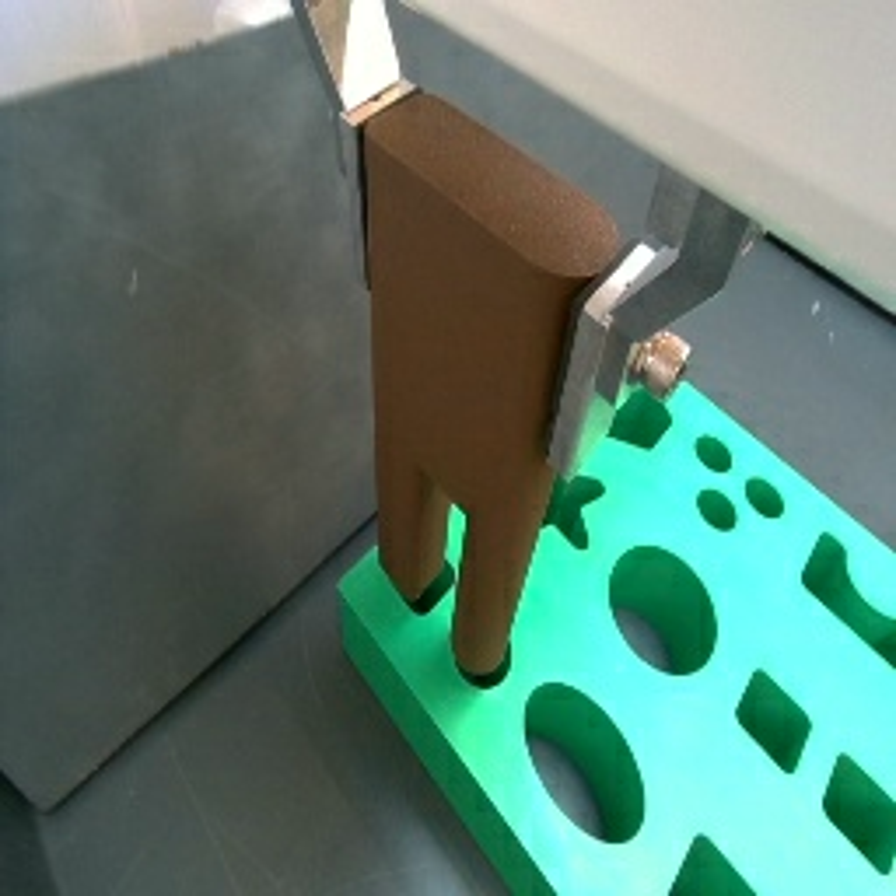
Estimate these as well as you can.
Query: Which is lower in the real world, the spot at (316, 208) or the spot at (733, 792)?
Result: the spot at (733, 792)
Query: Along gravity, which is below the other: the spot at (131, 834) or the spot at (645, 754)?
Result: the spot at (131, 834)
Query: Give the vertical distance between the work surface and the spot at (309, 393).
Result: 0.058 m
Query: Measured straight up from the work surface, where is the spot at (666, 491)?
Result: 0.049 m
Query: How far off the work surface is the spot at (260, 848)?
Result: 0.000 m
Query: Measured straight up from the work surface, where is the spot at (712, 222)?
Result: 0.233 m
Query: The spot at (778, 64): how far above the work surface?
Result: 0.257 m
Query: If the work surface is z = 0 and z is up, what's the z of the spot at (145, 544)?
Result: 0.052 m
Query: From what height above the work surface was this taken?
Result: 0.279 m
